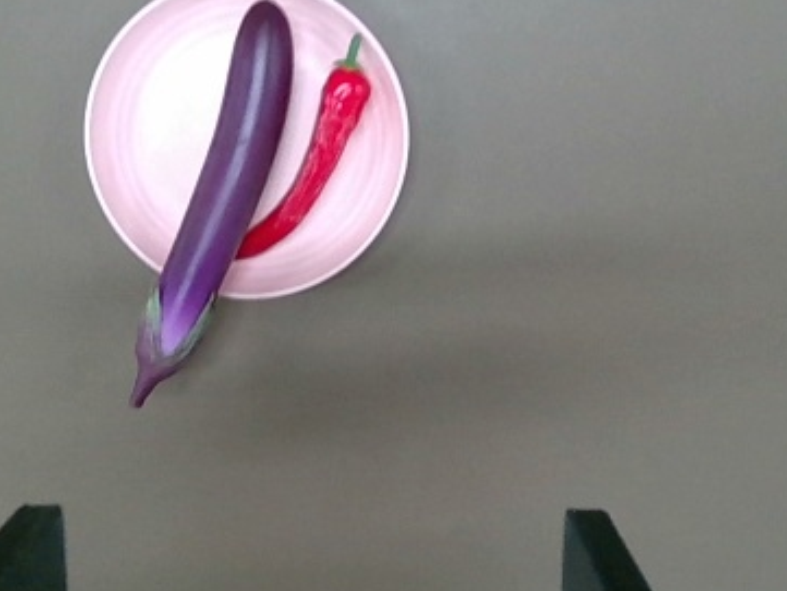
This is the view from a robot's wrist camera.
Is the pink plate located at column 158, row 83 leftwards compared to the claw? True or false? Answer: True
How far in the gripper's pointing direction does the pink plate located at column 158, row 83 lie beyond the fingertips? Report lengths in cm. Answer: 37.4 centimeters
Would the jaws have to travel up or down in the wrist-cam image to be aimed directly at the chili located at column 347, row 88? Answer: Up
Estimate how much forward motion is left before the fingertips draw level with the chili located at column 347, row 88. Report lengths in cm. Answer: 35.8 centimeters
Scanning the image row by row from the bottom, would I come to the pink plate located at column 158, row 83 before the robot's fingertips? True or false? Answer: False
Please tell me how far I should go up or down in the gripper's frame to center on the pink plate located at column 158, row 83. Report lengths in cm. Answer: 10.7 centimeters up
